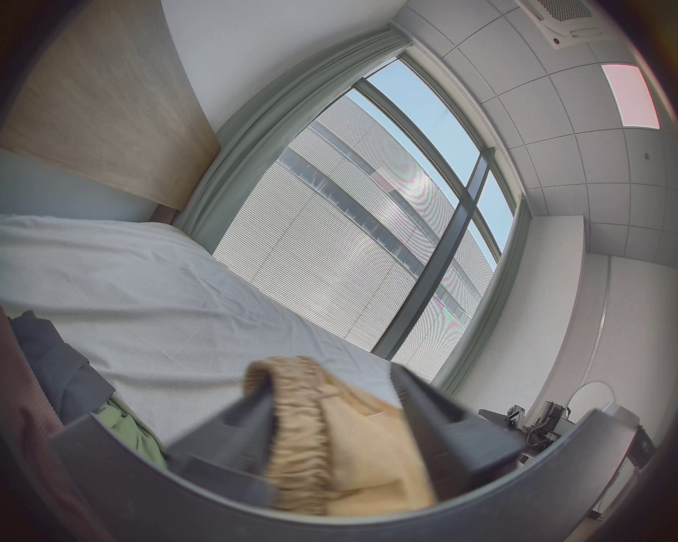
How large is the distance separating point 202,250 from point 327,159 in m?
0.907

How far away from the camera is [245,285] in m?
0.785

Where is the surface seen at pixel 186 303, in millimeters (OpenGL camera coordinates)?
(-359, -76, -351)

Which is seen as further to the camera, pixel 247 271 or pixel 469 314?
pixel 469 314

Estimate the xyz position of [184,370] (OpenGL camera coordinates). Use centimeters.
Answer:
(-23.5, -15.2, -20.4)

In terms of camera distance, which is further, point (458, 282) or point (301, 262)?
point (458, 282)

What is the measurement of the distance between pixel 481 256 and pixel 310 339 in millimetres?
1909

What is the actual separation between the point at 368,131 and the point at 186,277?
4.702 ft

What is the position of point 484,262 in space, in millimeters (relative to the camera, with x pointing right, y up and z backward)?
(1565, 98, -1643)

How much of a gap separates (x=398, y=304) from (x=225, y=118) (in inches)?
65.89

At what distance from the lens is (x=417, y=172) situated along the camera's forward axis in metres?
1.330

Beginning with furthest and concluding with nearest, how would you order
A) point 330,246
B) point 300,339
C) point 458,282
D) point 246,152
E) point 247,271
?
1. point 458,282
2. point 330,246
3. point 247,271
4. point 246,152
5. point 300,339

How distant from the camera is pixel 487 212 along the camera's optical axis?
64.50 inches

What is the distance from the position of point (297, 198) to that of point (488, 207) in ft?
6.718

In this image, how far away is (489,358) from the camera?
1443 mm

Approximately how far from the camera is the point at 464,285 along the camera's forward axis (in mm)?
1543

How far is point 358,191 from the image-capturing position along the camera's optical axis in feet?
3.829

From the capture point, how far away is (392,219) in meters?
1.284

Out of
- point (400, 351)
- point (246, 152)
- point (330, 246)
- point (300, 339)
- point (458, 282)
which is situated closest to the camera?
point (300, 339)

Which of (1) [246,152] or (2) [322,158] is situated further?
(2) [322,158]

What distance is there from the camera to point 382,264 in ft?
4.262

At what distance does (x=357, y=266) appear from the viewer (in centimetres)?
122.5

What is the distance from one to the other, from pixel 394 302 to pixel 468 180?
1551 mm
